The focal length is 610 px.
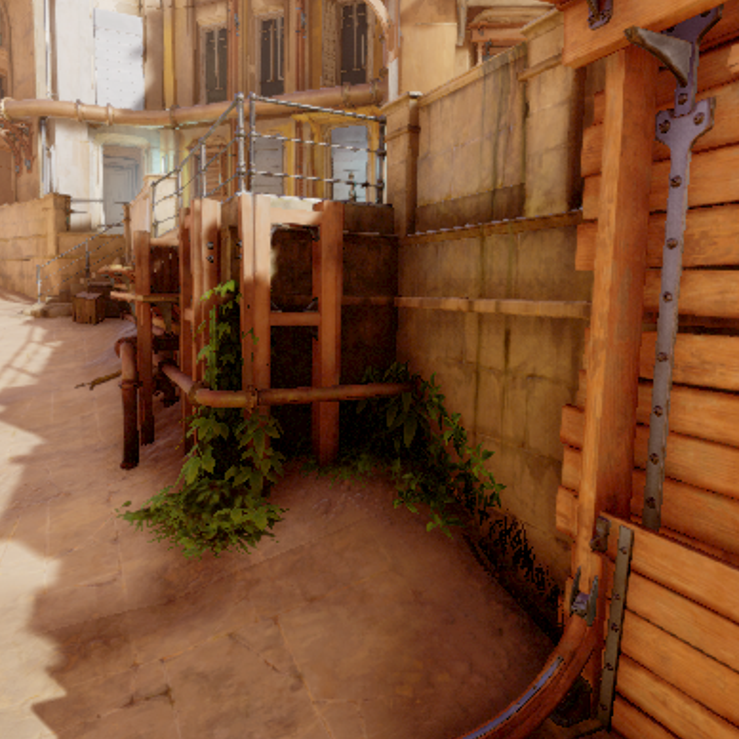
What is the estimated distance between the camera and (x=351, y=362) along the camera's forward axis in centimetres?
670

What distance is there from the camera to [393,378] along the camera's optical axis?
6.43 meters

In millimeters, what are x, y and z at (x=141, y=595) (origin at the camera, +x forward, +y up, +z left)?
(4971, -1829, 1857)

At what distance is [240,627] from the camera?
4604mm

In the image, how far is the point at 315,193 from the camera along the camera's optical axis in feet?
62.1

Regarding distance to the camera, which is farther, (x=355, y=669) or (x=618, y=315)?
(x=355, y=669)

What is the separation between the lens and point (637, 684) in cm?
367

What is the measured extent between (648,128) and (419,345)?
3.28 metres

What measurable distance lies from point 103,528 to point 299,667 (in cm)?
264

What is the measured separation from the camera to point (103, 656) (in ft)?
14.2

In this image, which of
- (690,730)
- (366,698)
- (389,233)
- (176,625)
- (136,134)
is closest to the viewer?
(690,730)

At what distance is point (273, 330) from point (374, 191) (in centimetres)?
1335

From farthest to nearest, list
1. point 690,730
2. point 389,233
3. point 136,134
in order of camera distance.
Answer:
point 136,134, point 389,233, point 690,730

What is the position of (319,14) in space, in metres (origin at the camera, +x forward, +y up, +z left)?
(18.55, 11.01, 1.58)

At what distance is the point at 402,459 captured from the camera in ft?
20.9

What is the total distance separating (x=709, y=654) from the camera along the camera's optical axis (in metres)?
3.25

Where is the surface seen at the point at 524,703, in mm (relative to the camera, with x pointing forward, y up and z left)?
(3749, -2010, -931)

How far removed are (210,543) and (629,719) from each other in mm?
3413

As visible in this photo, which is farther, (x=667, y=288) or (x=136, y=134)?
(x=136, y=134)

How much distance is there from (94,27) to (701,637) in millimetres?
23343

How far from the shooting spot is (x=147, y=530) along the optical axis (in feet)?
18.8

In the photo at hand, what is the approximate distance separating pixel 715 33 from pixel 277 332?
4355mm

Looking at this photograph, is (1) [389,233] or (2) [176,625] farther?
(1) [389,233]
